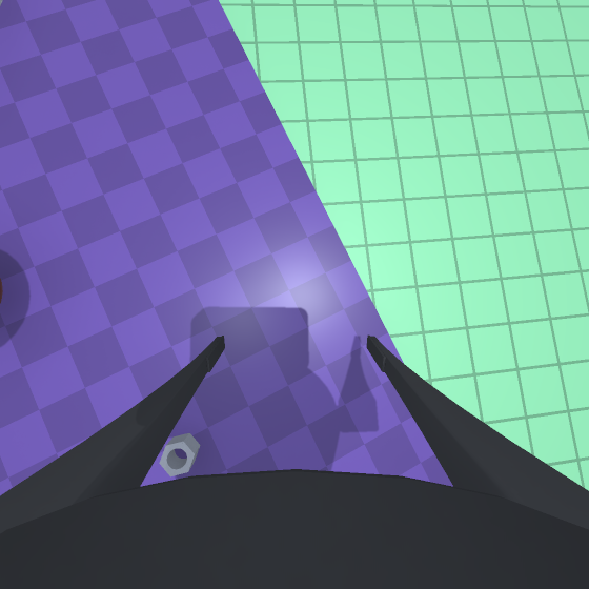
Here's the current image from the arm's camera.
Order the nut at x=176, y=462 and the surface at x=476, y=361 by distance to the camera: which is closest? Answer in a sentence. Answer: Of the nut at x=176, y=462 and the surface at x=476, y=361, nearest the camera position is the nut at x=176, y=462.
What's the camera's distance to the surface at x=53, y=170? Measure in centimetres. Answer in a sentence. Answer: From where the picture was taken, the surface at x=53, y=170 is about 13.3 cm away.
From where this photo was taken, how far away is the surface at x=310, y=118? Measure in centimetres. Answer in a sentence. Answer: From where the picture was taken, the surface at x=310, y=118 is about 14.9 cm away.
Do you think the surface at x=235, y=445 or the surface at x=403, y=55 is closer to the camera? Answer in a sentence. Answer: The surface at x=235, y=445 and the surface at x=403, y=55 differ in depth, and the closer of them is the surface at x=235, y=445.
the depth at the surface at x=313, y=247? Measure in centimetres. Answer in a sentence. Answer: Along the camera's viewing axis, the surface at x=313, y=247 is 13.9 cm out.
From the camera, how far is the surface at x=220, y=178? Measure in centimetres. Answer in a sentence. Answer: The surface at x=220, y=178 sits 13.9 cm from the camera.
